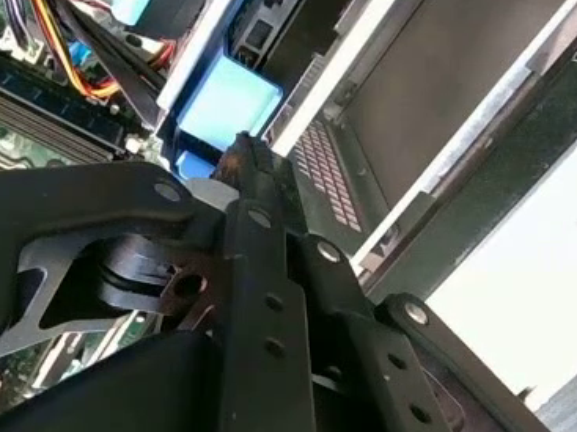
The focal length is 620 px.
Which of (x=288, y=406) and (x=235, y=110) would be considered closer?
(x=288, y=406)

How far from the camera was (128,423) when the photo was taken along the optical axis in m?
0.068

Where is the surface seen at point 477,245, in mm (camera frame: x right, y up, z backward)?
(57, -9, -199)

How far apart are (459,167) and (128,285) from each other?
0.380ft

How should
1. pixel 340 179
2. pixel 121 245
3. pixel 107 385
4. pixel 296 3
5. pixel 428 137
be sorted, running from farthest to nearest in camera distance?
1. pixel 340 179
2. pixel 428 137
3. pixel 296 3
4. pixel 121 245
5. pixel 107 385

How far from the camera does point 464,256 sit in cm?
20.0

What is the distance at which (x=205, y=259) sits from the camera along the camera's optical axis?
0.362 ft

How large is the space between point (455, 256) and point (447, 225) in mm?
12

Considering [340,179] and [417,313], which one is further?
[340,179]

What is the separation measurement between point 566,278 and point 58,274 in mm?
404

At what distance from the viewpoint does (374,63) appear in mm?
338

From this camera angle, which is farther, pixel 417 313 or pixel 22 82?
pixel 22 82

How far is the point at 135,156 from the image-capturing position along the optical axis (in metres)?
0.337

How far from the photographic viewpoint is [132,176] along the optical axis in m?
0.109

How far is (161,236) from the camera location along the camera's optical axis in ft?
0.353

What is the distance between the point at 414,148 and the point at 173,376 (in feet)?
0.643

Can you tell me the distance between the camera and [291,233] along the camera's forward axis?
0.131 meters

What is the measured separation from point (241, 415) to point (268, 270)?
1.38 inches

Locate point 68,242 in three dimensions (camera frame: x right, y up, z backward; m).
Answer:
(-0.034, -0.004, -0.092)

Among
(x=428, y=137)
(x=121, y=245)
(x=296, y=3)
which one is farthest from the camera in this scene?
(x=428, y=137)

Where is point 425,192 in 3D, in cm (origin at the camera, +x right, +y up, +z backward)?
(4.1, 0.7, -19.5)

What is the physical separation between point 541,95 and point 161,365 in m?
0.139

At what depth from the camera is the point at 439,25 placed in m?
0.286
